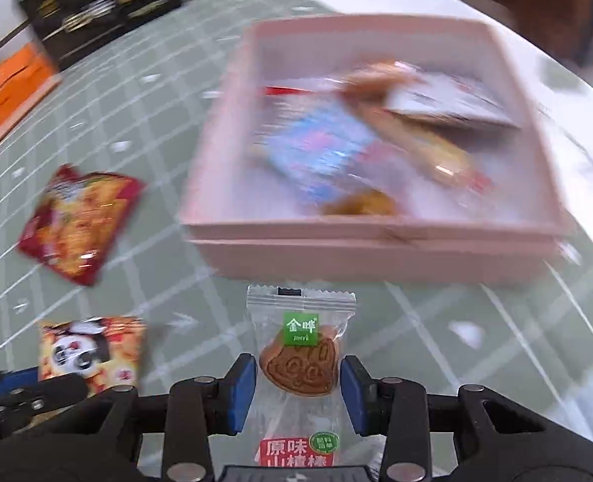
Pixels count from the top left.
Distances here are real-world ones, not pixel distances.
The estimated distance from pixel (332, 9) to pixel (470, 100) is 25 cm.
The estimated distance from pixel (195, 316) to pixel (181, 26) is 40 cm.
The estimated distance from pixel (139, 238) to pixel (492, 286) is 25 cm.
Out of pixel (139, 238) and pixel (492, 286), the one further from the camera is pixel (139, 238).
The estimated depth of pixel (195, 316) from the camera is 23 cm.
From the camera's viewpoint, the farther of pixel (181, 26) and pixel (470, 100) is pixel (181, 26).
